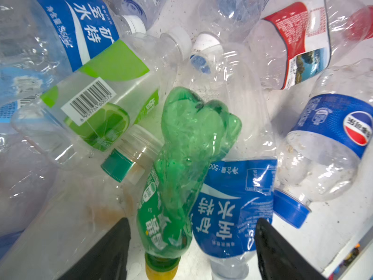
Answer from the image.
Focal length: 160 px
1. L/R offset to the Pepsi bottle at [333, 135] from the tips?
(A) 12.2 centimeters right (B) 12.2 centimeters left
(A) 12.2 centimeters right
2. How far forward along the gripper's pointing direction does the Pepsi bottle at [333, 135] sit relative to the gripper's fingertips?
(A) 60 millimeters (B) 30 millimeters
(A) 60 millimeters
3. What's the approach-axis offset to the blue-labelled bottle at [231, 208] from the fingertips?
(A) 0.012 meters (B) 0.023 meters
(B) 0.023 meters
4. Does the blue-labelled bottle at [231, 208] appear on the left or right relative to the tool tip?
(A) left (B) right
(B) right
